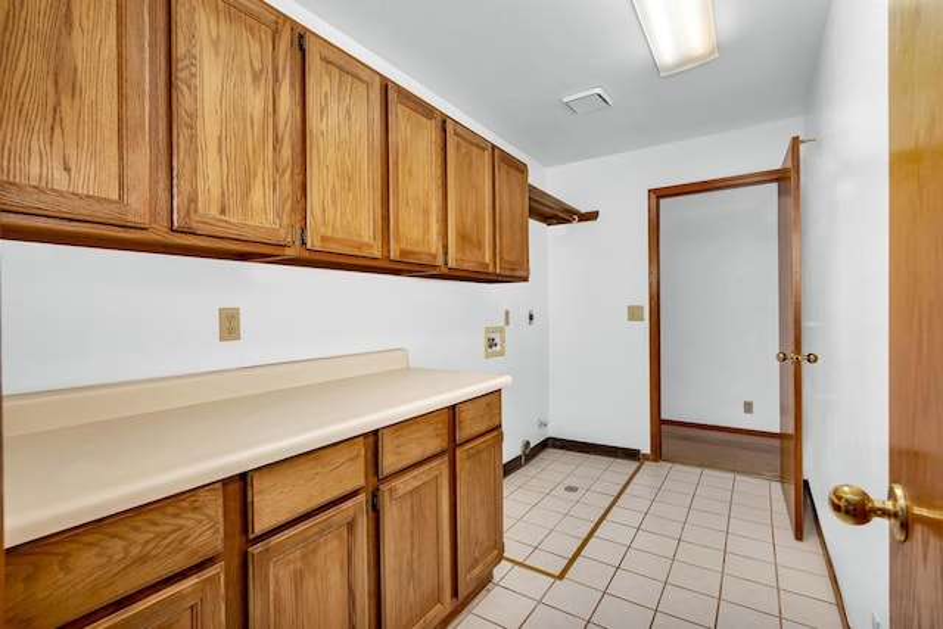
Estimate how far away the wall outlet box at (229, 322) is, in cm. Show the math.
Edge pixels: (229, 307), (229, 341)
Real span ≈ 12.1 cm
Span in the image = 341 − 307 = 34 px
Focal length ≈ 440 px
Depth = focal length × real span / span in the image = 440 × 12.1 / 34 = 156.6 cm
